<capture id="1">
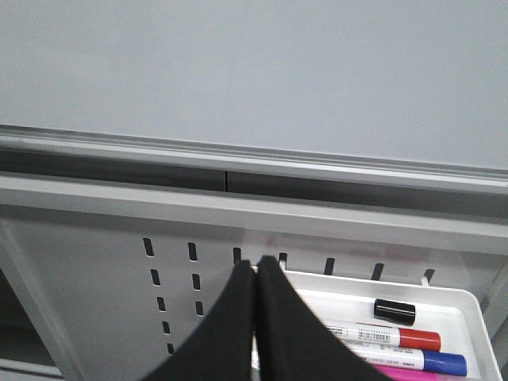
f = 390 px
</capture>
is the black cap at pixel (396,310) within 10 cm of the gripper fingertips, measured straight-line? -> nope
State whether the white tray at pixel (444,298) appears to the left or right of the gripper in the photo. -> right
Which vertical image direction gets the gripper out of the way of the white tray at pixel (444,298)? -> up
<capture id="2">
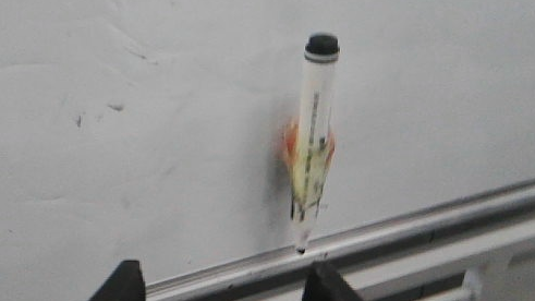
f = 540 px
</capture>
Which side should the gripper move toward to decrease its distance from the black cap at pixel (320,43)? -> right
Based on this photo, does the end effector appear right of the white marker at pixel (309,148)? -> nope
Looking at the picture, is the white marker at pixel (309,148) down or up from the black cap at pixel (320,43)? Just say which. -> down
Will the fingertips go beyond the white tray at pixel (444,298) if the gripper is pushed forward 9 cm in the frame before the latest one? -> nope
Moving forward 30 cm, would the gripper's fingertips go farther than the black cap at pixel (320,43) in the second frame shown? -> yep
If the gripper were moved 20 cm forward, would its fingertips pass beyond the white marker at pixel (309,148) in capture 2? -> yep
